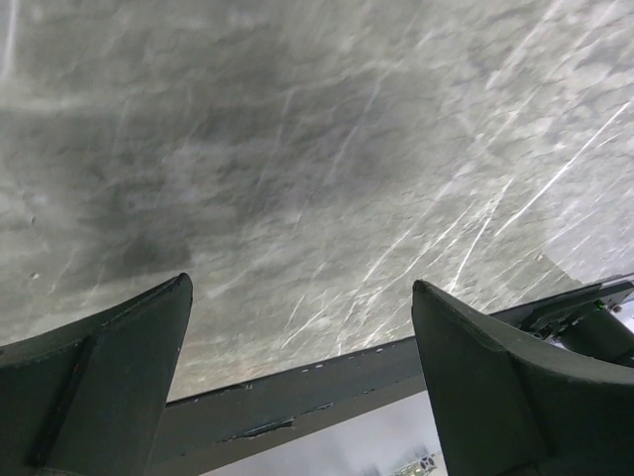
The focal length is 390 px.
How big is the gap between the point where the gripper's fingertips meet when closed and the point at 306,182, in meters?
0.041

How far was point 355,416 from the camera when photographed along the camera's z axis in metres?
0.379

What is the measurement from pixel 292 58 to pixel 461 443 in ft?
0.391

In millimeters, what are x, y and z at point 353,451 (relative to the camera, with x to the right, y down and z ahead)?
(46, 257, 469)

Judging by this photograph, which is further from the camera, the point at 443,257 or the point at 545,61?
the point at 443,257

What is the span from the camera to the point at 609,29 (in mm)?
168

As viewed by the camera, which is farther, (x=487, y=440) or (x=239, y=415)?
(x=239, y=415)

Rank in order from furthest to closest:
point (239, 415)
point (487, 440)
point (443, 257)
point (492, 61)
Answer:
1. point (239, 415)
2. point (443, 257)
3. point (492, 61)
4. point (487, 440)

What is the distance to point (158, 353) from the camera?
0.120 m

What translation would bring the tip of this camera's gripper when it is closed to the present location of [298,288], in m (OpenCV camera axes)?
(-0.003, 0.007, 0.053)

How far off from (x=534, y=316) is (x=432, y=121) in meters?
0.324

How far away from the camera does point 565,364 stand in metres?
0.072

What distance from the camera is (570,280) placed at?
381mm

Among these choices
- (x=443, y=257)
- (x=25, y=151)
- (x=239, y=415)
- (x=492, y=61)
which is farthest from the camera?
(x=239, y=415)

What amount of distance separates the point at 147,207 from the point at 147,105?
37 mm

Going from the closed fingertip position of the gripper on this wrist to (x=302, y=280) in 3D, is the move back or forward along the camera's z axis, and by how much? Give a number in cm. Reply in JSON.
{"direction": "forward", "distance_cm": 5.0}

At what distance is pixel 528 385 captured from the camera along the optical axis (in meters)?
0.068

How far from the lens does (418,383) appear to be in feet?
1.275

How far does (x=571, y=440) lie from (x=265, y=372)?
0.211 meters

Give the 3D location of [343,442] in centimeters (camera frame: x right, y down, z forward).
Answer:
(3.0, 22.2, 42.3)

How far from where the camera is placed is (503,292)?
32.9 cm

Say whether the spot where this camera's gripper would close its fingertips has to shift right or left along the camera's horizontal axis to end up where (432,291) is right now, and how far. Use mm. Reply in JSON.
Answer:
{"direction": "right", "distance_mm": 45}

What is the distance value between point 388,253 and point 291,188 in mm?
83

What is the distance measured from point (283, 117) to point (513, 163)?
5.45 inches

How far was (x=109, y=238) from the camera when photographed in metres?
0.136

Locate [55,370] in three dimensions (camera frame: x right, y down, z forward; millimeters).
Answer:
(-50, 25, 73)

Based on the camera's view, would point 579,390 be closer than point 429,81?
Yes
